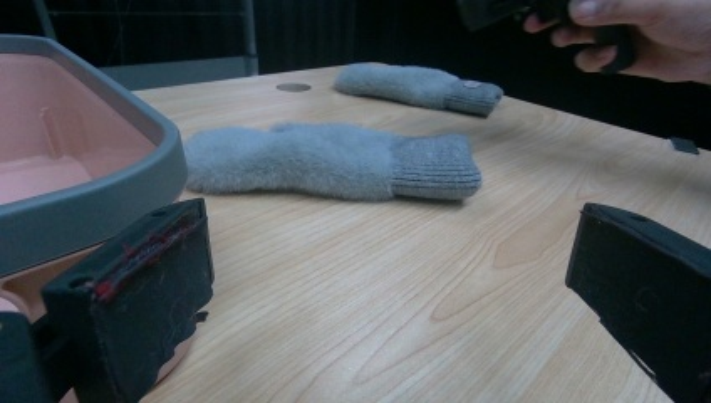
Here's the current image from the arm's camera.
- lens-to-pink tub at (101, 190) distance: 9 centimeters
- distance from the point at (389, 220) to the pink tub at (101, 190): 18 centimeters
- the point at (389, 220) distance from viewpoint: 25 centimeters
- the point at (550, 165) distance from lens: 34 centimeters
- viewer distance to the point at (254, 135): 27 centimeters
